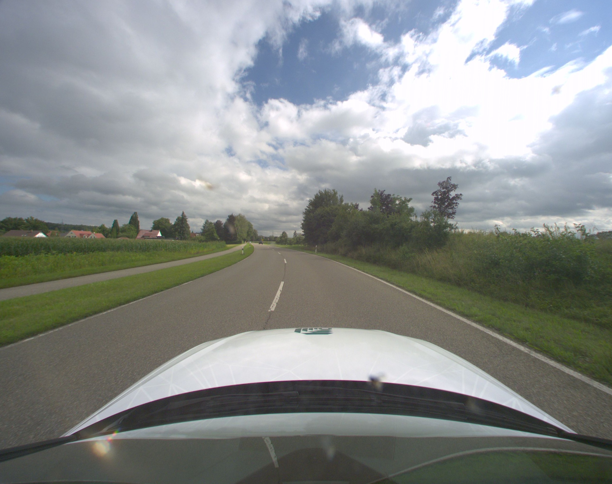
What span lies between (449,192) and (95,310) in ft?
73.5

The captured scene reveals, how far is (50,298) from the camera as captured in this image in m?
6.78

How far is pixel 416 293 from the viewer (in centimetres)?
647

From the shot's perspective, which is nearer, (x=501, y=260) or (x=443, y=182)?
(x=501, y=260)

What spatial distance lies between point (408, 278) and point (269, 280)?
19.0 feet

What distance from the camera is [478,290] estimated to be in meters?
7.07

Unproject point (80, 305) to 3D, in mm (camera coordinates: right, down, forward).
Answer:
(-5982, 1655, 5960)

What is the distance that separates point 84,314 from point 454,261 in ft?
37.2

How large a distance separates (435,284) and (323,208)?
109 ft

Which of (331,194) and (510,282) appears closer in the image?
(510,282)

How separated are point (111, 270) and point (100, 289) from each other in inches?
274

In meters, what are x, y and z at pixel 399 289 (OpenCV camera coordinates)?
(2.78, 1.50, 7.11)

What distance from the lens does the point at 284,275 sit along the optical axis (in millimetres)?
10688

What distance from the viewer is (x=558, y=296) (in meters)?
5.40

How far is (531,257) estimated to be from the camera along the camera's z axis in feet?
21.0

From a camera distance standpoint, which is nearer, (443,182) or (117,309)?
(117,309)

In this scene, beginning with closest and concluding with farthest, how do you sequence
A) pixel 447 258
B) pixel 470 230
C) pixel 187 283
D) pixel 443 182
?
pixel 187 283
pixel 447 258
pixel 470 230
pixel 443 182

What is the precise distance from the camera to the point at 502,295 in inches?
248

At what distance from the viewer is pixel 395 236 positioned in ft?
52.4

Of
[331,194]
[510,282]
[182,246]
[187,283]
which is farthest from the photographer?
[331,194]

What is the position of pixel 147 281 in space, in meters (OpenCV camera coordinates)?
(-6.97, 1.72, 9.82)

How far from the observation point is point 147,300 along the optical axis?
6.35m

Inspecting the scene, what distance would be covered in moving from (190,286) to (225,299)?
2815 millimetres
